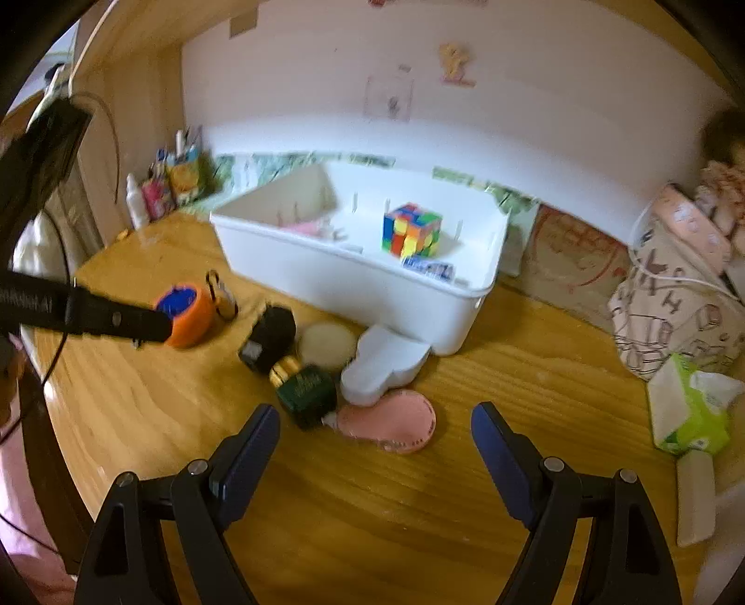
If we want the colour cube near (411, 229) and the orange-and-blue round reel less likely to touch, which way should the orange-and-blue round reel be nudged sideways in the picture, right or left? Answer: Left.
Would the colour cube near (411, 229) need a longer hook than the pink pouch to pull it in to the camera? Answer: Yes.
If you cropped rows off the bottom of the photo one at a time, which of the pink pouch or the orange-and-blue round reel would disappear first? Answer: The pink pouch.
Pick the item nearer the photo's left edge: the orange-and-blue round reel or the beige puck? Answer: The orange-and-blue round reel.
